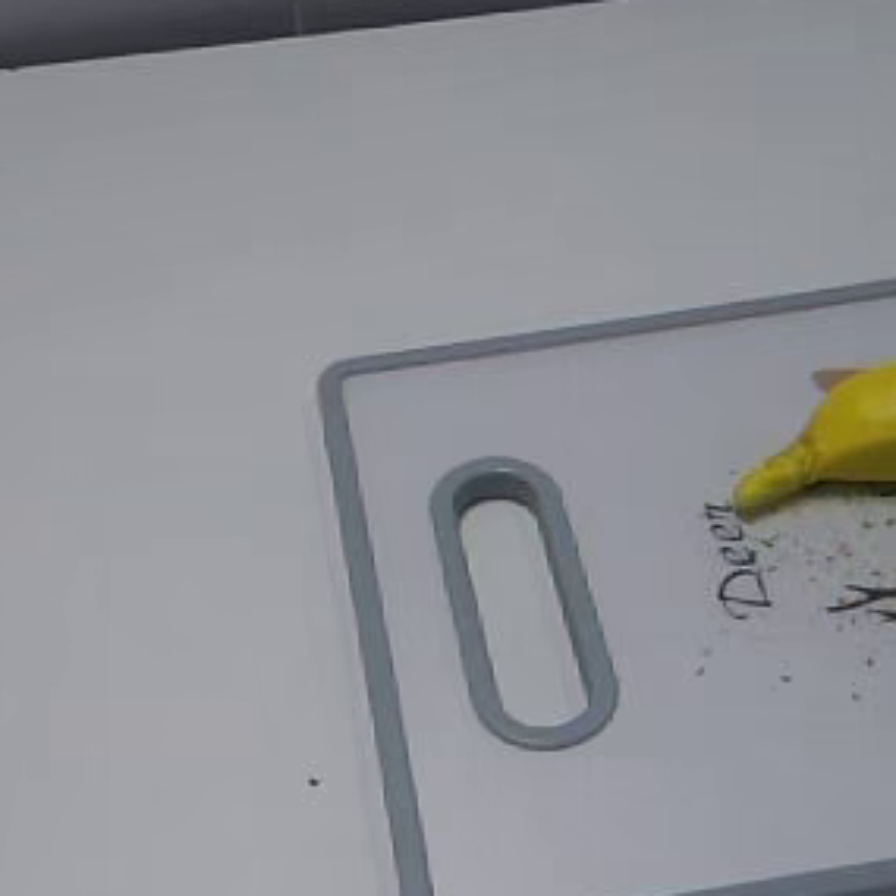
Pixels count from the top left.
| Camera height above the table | 339 mm |
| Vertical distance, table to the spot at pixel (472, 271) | 0 mm |
